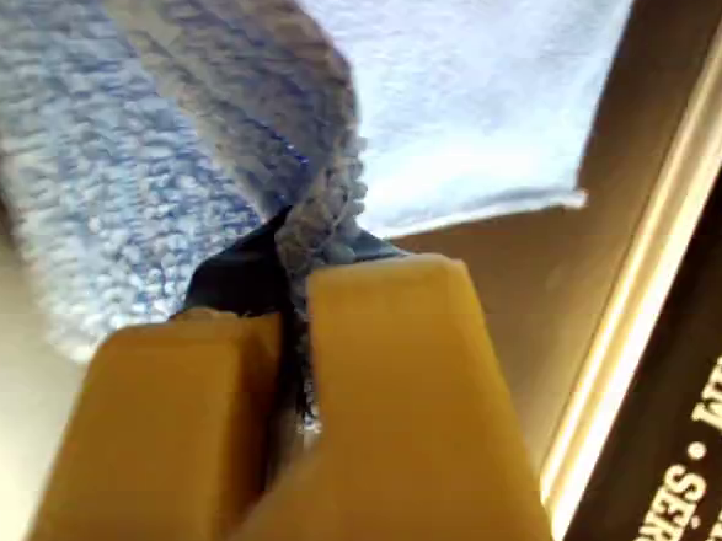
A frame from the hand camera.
Compute the depth difference, the point at x=679, y=154 minus the point at x=16, y=488. In m, please.
Answer:
approximately 0.164 metres
Report the point-to-point distance between the point at x=707, y=55 and the point at x=16, y=488. In m, please.
Answer:
approximately 0.398 metres
Can you tell if the point at x=634, y=485 is more than 0.4 metres away from the camera? Yes or no?
Answer:
yes
In this picture, how far from the camera is the point at x=707, y=55 in m?
Answer:
approximately 0.355 metres
